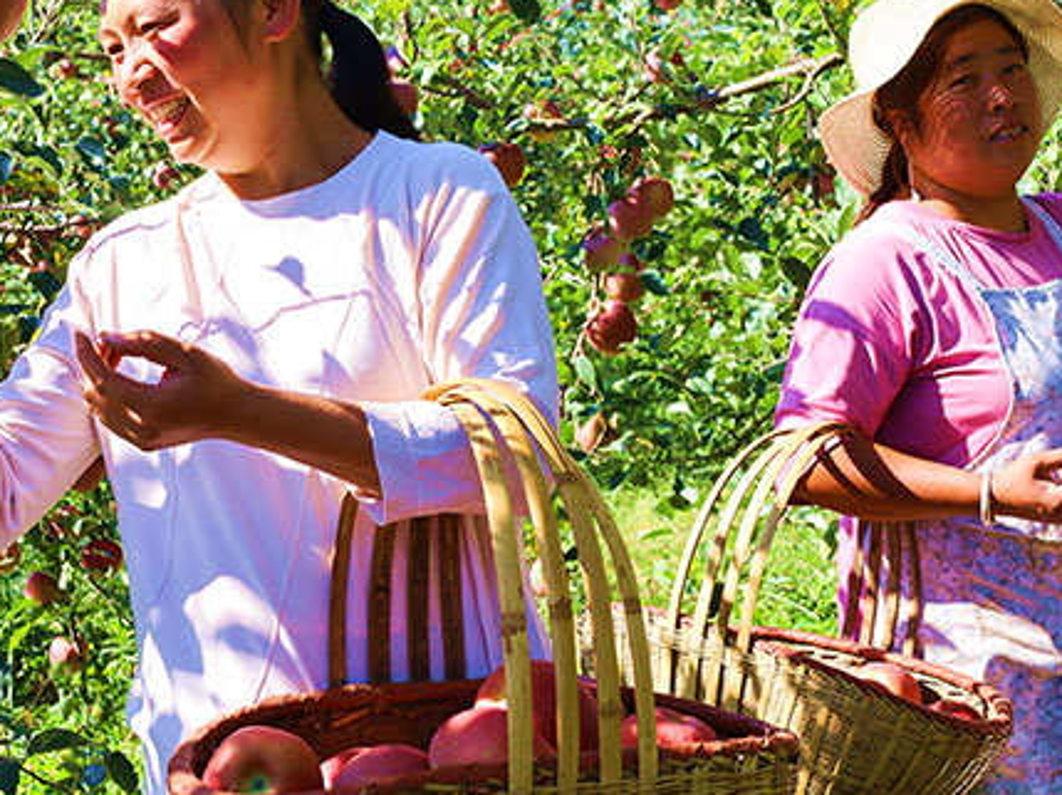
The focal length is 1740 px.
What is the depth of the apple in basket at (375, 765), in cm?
109.7
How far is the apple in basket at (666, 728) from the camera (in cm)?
117.4
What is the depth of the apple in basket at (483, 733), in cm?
111.5
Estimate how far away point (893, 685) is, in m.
1.460
